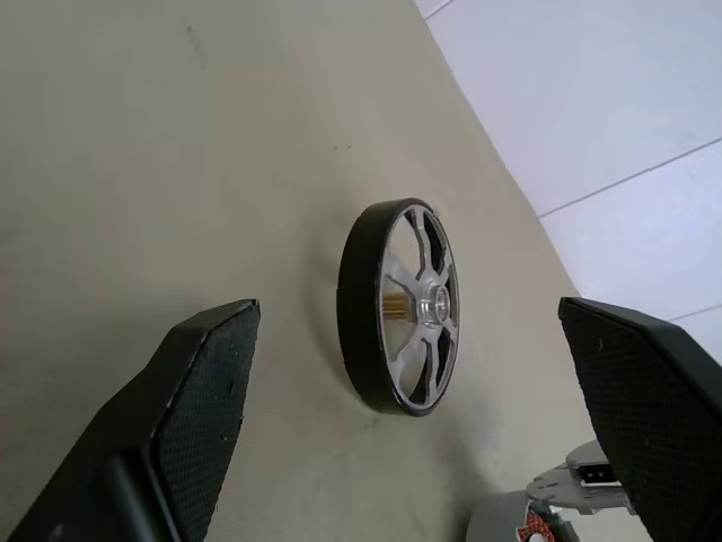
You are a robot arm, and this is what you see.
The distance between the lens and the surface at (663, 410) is 6.7 centimetres.
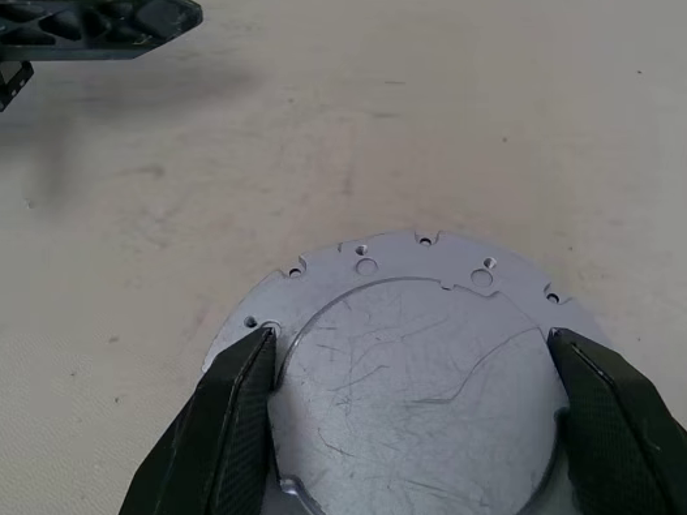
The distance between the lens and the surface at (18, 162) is 19.1 centimetres.
